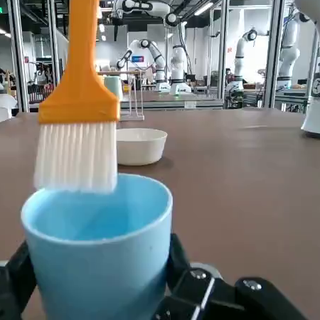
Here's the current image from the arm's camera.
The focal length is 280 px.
Robot, how far are your fingertips from the cup at pixel x=98, y=252? (Unit: cm) A rough figure will do.
=> Around 6 cm, I'd say.
